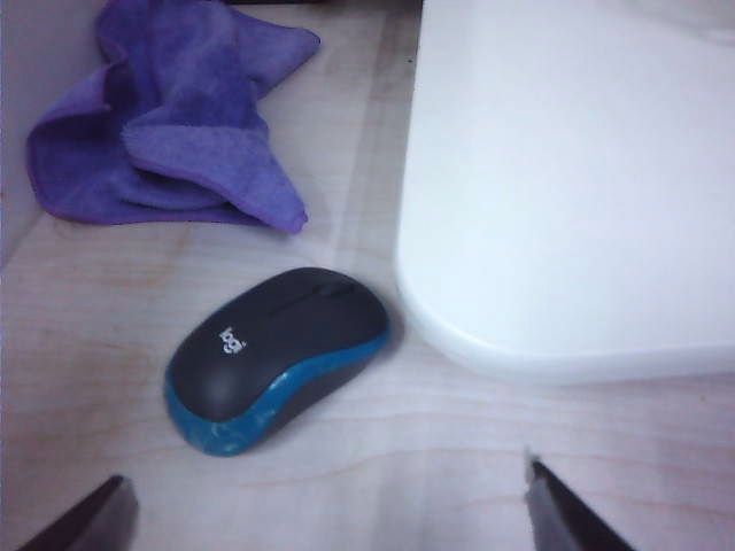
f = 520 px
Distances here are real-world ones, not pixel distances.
Prompt: How much distance lies between point <327, 215> and point <477, 417>, point to point? Use a full sentence.
Response: The segment joining point <327, 215> and point <477, 417> has a length of 5.5 inches.

Prompt: How far back from the lens is point <477, 417>? Use a full sentence.
Response: In this image, the depth of point <477, 417> is roughly 8.1 inches.

Prompt: what's the real distance point <89, 156> to point <232, 237>
Use a full sentence.
Response: Measured point to point, point <89, 156> and point <232, 237> are 4.1 inches apart.

Prompt: Depth to point <703, 183>, please. Use a full sentence.
Response: The z-distance from the camera to point <703, 183> is 8.0 inches.

